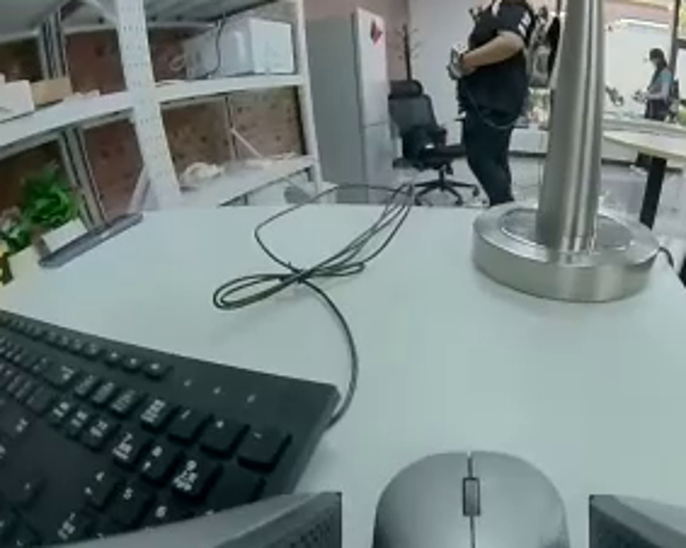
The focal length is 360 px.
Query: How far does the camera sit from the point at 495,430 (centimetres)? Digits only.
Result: 14.6
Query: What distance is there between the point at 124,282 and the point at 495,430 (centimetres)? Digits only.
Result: 39.2
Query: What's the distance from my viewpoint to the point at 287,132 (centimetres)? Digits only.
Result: 292.5
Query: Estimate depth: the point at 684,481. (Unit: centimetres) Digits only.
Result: 9.3
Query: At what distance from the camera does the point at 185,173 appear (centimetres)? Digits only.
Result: 162.2
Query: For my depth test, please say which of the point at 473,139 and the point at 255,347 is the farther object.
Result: point at 473,139
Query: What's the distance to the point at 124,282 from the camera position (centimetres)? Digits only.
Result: 39.2
